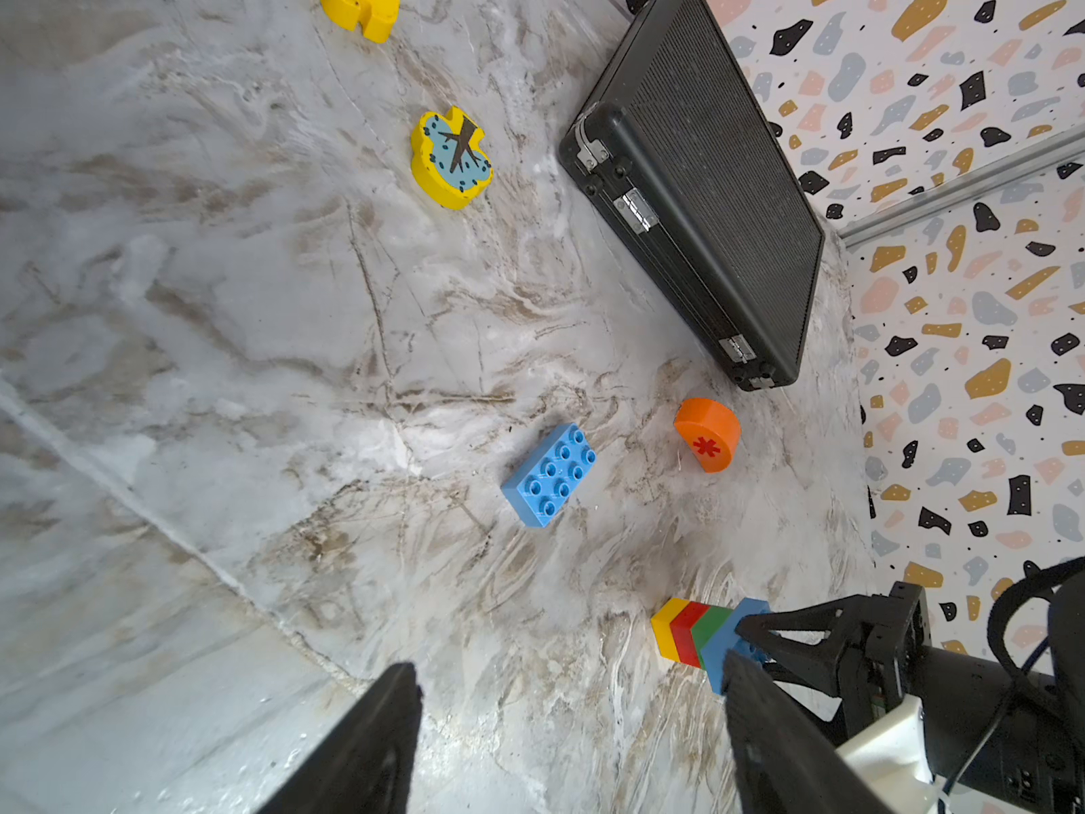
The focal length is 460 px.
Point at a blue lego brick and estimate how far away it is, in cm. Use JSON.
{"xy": [555, 467], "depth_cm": 29.0}
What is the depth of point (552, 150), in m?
0.355
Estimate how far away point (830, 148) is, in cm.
65.4
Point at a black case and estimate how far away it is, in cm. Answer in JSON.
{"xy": [668, 150], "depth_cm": 34.4}
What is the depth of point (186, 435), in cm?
19.4
